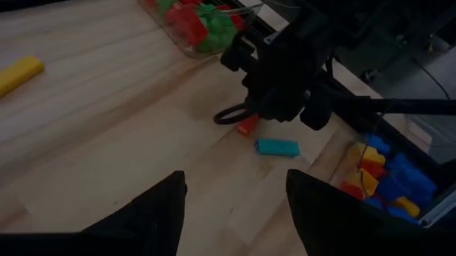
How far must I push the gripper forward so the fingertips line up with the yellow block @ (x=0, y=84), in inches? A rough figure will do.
9 inches
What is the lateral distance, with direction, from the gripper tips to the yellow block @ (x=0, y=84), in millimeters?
left 291 millimeters
